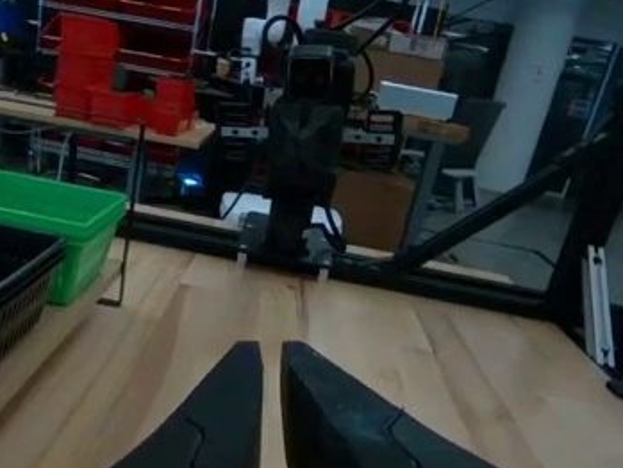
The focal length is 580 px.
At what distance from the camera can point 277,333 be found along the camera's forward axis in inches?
22.79

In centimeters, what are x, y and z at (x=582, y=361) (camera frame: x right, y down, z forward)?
(30.4, 14.6, 69.4)

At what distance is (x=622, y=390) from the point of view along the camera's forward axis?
0.63m

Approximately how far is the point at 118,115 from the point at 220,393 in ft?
7.52

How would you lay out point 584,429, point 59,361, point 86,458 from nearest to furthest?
point 86,458
point 59,361
point 584,429

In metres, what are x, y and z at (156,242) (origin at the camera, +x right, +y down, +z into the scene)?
(-0.212, 0.011, 0.767)

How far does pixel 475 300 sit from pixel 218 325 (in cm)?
38.5

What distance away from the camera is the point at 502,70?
15.403 ft

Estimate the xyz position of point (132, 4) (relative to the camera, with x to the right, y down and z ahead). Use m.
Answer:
(-1.050, -1.345, 3.355)

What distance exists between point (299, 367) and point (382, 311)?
0.62 meters

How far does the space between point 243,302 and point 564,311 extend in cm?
43.3

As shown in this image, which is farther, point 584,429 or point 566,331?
point 566,331

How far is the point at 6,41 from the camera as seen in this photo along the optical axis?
3.07 m

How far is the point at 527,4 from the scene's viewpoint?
4636mm

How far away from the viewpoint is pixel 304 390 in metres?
0.09

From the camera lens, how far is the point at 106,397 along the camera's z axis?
40.4 cm

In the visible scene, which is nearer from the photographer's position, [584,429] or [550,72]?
[584,429]

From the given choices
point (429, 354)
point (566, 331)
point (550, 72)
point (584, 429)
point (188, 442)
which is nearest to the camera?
point (188, 442)

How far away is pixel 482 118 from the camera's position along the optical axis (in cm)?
288.1

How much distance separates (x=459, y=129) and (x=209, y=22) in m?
1.91

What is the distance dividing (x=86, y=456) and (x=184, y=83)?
211.6cm

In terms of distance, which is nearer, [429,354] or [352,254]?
[429,354]

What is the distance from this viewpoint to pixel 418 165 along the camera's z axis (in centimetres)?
285.3
